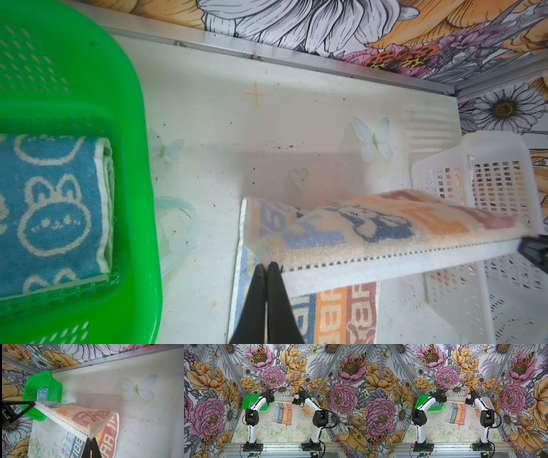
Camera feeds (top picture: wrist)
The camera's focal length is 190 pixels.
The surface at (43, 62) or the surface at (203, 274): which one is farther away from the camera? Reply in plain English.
Farther: the surface at (203, 274)
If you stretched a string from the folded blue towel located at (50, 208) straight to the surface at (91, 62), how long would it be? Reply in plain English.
Just about 12.8 centimeters.
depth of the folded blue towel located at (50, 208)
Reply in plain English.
17.3 centimeters.
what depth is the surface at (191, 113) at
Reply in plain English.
I'd say 25.1 centimeters.
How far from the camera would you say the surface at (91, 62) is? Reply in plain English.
Maybe 14.6 centimeters.
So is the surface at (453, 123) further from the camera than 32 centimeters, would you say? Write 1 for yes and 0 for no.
1
